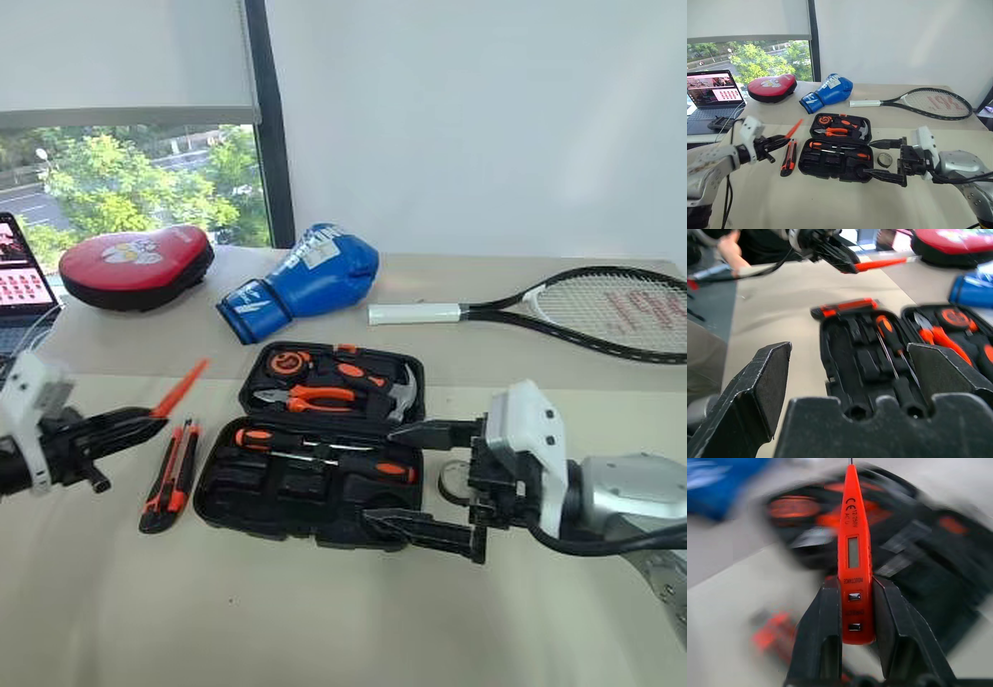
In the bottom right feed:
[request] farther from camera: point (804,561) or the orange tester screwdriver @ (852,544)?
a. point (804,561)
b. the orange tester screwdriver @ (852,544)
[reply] a. point (804,561)
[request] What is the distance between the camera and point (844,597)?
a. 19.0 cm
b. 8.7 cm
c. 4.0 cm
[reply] b. 8.7 cm
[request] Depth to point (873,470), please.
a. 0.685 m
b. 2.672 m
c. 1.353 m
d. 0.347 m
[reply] d. 0.347 m
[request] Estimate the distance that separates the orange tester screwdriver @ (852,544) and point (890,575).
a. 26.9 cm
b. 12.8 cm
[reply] b. 12.8 cm
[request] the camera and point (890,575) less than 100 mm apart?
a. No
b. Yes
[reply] a. No
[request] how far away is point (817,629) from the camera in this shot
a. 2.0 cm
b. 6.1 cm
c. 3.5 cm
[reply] b. 6.1 cm
